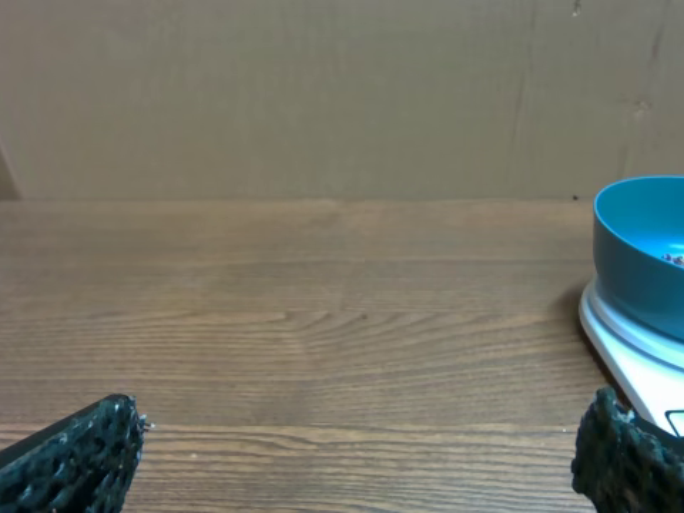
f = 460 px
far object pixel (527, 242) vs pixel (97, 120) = pixel (97, 120)
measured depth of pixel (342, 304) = 422 millimeters
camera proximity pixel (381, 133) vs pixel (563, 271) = pixel (563, 271)
